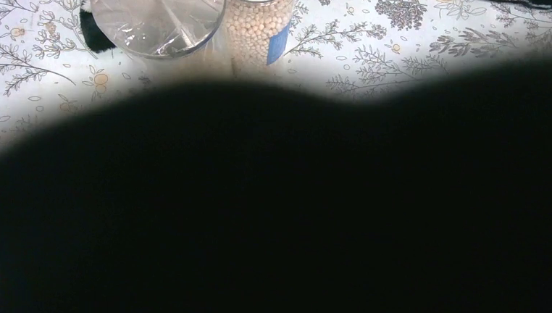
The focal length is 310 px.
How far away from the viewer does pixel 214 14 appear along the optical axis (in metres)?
0.163

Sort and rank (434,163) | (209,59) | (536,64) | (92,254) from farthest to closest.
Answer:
(536,64) → (434,163) → (92,254) → (209,59)

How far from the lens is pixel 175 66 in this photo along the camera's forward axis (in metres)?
0.176

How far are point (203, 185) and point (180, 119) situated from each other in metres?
0.068

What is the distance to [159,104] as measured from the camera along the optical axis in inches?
12.09

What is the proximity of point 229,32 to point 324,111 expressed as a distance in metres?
0.134

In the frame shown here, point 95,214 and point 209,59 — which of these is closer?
point 209,59

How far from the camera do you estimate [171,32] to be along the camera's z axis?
0.160 meters

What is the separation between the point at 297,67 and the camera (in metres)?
0.323

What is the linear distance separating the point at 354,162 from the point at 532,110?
0.708 feet

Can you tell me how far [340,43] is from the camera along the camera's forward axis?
330mm

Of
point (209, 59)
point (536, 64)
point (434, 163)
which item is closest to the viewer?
point (209, 59)

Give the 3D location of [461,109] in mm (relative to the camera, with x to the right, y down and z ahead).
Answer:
(202, -51, 331)

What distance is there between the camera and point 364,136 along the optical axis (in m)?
0.318

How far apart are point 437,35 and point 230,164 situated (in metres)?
0.269

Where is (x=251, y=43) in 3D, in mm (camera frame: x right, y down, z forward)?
(-19, -86, 236)

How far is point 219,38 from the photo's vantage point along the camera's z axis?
7.17 inches

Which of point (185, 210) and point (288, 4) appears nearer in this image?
point (288, 4)

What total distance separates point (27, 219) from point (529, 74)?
53.9cm

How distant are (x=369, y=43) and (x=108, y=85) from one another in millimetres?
272

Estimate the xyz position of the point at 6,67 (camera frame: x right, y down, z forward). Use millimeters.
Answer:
(-259, -86, 301)

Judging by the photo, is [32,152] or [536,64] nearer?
[32,152]

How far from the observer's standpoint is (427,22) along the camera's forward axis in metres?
0.342
